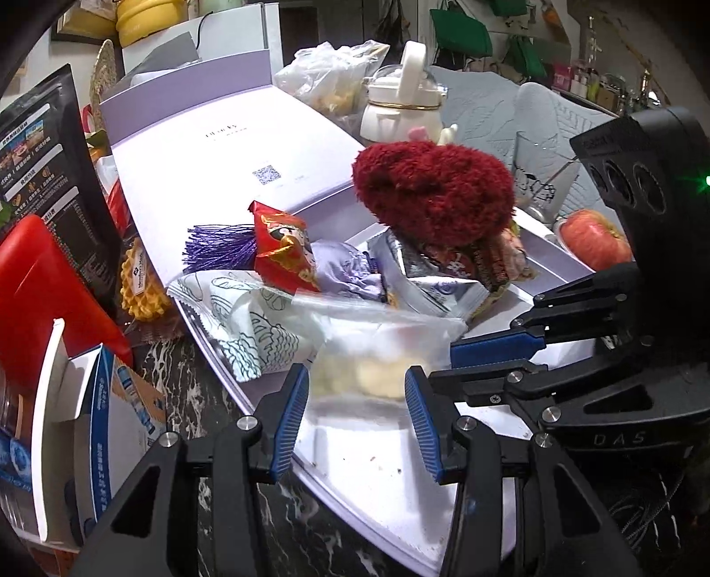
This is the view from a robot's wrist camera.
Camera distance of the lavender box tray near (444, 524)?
About 0.103 metres.
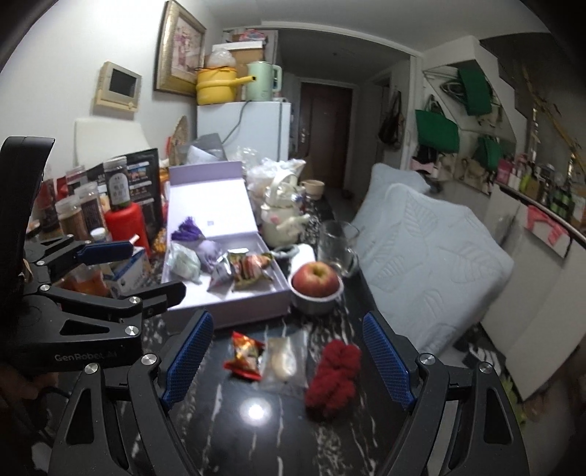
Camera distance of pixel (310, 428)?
About 0.217 metres.
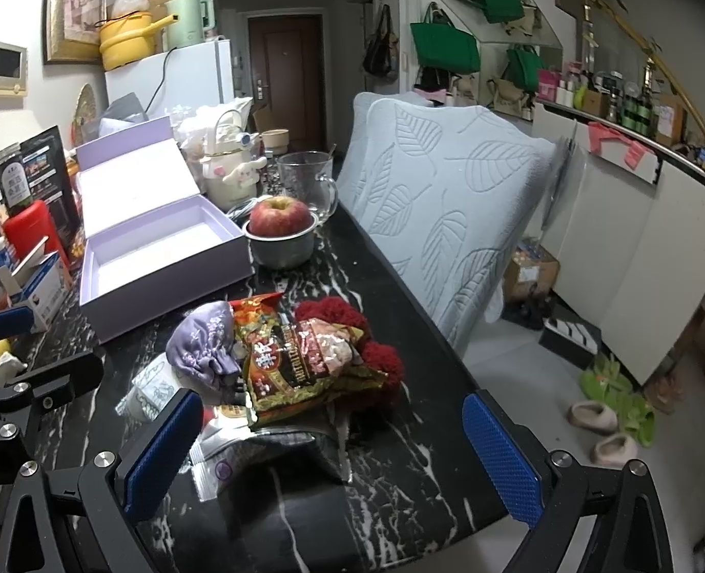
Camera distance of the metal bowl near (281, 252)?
About 0.371 metres.
